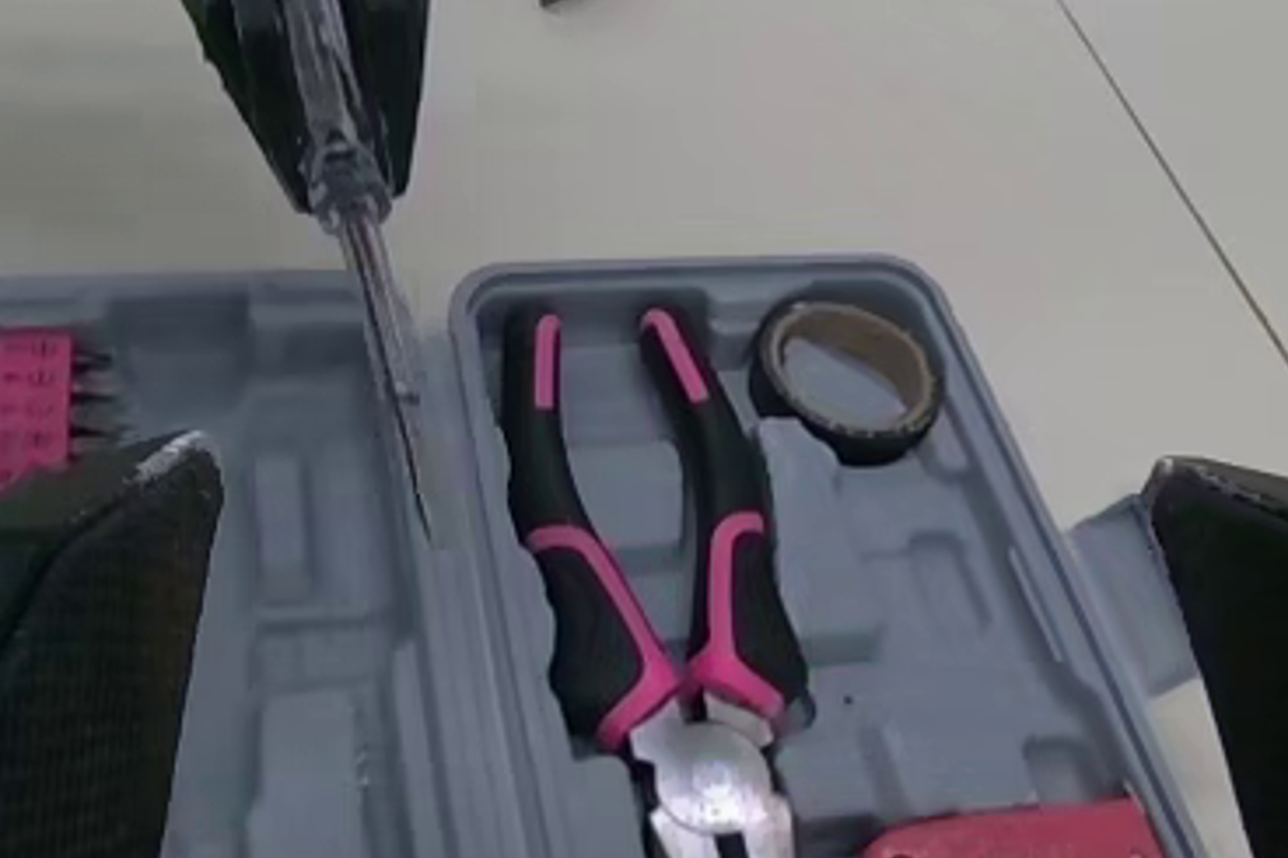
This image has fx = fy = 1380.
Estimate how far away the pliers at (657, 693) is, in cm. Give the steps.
Physical span ≈ 4.7 cm
Edges: (565, 715), (804, 660)
Span in pixels = √((804 − 565)² + (715 − 660)²) = 245 px
Distance from the camera = focal length × physical span / span in pixels = 1380 × 4.7 / 245 = 26.5 cm
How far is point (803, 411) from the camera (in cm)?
30.1
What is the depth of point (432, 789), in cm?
23.4
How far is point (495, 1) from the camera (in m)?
0.410
